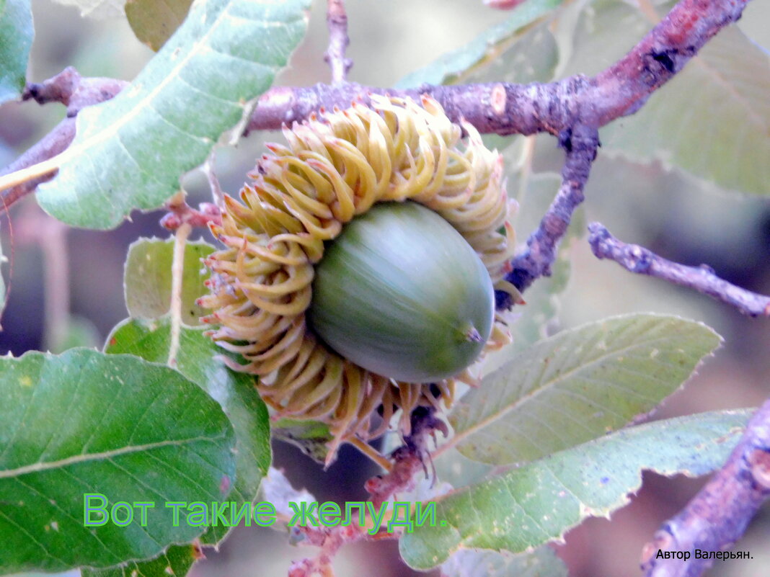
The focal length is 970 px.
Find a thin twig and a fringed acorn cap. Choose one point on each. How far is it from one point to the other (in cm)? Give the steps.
Thin twig: at (556, 213), depth ≈ 11.5 cm
Fringed acorn cap: at (318, 215), depth ≈ 10.6 cm
Offset across the image ≈ 2.8 cm
Depth offset = 11.5 − 10.6 = 0.9 cm
Distance = √(offset across the image² + depth offset²) = √(2.8² + 0.9²) = 2.9 cm
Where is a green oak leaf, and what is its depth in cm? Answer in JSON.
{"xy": [571, 487], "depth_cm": 10.0}
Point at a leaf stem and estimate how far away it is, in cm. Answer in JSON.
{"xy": [177, 290], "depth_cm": 11.6}
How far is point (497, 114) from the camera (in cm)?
12.1
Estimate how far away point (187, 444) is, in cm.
10.0
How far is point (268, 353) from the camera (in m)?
0.106
